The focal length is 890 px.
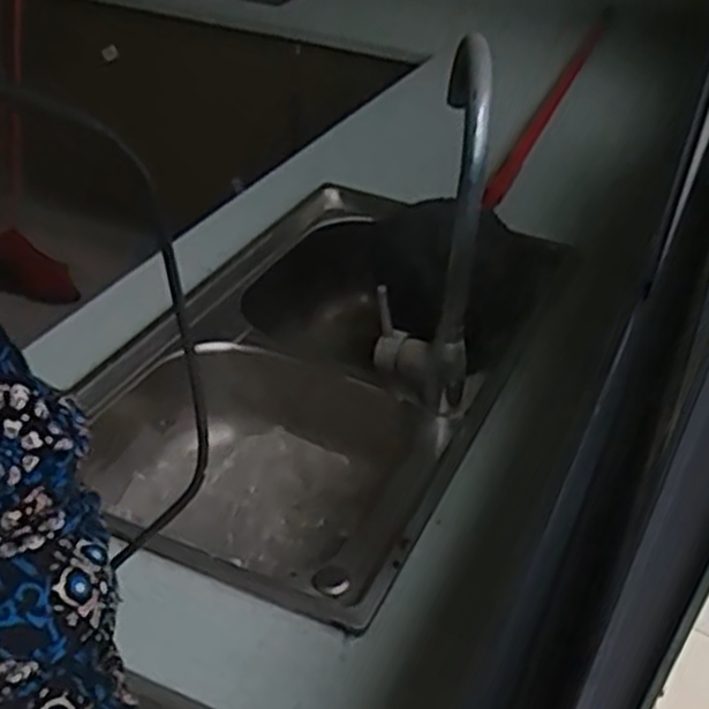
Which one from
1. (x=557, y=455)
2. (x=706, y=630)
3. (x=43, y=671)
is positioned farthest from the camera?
(x=557, y=455)

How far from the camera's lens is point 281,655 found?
2.225 feet

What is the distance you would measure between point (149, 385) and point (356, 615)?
474 mm

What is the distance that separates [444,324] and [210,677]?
1.419 ft

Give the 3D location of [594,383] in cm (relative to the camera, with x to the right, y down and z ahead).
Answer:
(30.3, 3.9, 112.1)

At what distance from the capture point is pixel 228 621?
2.292ft

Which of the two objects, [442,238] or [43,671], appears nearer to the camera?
[43,671]

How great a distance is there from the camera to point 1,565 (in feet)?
0.999

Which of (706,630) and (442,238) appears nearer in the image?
(706,630)

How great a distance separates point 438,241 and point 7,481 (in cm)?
99.0

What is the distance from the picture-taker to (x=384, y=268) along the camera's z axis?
1304 millimetres

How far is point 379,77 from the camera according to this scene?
2171mm

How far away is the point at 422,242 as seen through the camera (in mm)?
1265

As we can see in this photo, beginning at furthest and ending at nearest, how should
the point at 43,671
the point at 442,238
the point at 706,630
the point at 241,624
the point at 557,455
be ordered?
the point at 442,238 > the point at 557,455 > the point at 241,624 > the point at 706,630 > the point at 43,671

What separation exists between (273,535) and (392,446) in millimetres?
164

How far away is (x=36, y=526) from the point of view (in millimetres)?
317

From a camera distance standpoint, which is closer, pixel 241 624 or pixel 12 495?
pixel 12 495

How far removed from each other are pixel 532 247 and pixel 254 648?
2.470ft

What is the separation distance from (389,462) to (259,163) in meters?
1.596

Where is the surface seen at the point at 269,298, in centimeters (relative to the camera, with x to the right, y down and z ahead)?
(-13.0, -8.2, 136.3)

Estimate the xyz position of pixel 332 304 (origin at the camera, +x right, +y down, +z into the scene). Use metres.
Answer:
(-0.033, -0.071, 1.341)

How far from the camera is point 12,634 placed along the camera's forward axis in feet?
0.951

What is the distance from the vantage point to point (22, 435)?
0.308 m
